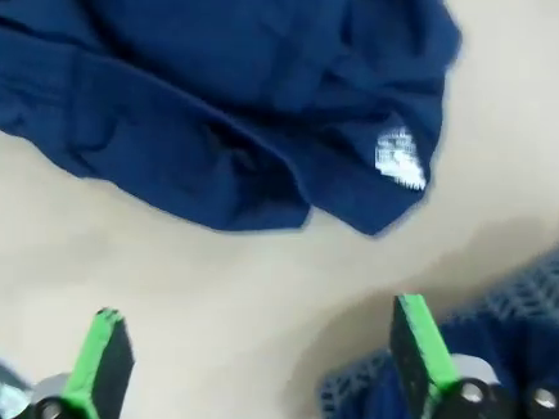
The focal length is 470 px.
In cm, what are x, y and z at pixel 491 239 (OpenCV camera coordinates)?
(15.4, 2.2, 31.7)

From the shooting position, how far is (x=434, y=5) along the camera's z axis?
0.180 metres

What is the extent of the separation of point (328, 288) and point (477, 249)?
113 mm

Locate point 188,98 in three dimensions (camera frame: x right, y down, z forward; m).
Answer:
(-0.039, -0.047, 0.193)

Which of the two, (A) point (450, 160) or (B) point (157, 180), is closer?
(B) point (157, 180)

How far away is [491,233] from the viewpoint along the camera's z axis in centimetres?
31.4

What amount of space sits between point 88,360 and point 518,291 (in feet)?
1.028

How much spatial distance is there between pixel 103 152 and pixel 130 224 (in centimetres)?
7.1

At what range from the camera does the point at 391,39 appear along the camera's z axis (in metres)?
0.196

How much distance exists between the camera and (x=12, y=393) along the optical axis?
20.59 inches

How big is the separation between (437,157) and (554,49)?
11.0 cm

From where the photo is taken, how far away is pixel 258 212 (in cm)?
25.1

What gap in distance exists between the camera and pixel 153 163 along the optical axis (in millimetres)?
224

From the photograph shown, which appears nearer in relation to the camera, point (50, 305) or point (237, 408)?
point (50, 305)

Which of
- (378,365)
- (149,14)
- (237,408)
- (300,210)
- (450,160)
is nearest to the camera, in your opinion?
(149,14)

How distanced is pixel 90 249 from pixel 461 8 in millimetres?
267

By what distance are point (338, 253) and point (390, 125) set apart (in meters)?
0.101

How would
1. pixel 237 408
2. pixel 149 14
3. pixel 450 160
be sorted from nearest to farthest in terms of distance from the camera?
pixel 149 14 < pixel 450 160 < pixel 237 408

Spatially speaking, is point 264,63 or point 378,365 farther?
point 378,365

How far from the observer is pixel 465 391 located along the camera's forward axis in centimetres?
9.1

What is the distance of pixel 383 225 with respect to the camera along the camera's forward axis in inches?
10.07

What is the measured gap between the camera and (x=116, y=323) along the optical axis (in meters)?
0.127

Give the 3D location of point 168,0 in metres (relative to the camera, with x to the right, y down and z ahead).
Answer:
(-0.044, -0.083, 0.170)
